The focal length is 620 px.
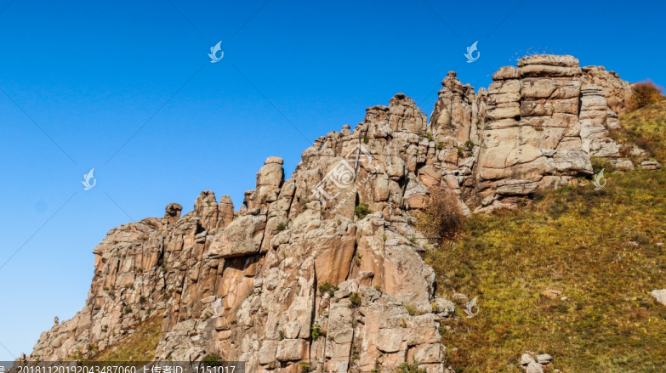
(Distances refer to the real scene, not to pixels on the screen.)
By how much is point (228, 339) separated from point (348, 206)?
52.4 ft

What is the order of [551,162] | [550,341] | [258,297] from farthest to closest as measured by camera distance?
[551,162] → [258,297] → [550,341]

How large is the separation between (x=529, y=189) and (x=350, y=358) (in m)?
30.3

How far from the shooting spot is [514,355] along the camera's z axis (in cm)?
4192

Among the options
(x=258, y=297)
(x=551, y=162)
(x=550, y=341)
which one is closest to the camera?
(x=550, y=341)

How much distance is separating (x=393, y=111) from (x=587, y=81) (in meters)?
23.7

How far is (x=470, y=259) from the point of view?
182 ft

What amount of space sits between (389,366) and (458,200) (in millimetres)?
27144

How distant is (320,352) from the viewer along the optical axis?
1752 inches

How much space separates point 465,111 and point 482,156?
30.3 ft

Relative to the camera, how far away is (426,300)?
153 feet

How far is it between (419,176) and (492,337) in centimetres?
2606

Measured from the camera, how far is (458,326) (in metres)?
46.6

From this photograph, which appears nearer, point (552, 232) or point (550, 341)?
point (550, 341)

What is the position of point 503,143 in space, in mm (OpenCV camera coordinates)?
(18785, -4764, 67326)

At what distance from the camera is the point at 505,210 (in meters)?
62.8

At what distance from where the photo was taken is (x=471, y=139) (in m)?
73.1

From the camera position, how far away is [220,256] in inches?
2401

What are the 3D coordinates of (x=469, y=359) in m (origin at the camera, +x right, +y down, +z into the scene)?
(9.40, 11.97, 42.55)

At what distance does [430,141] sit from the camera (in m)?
71.5

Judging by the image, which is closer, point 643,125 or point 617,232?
point 617,232

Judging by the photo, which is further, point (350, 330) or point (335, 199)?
point (335, 199)

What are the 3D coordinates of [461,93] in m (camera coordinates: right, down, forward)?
(16.09, -11.61, 76.79)
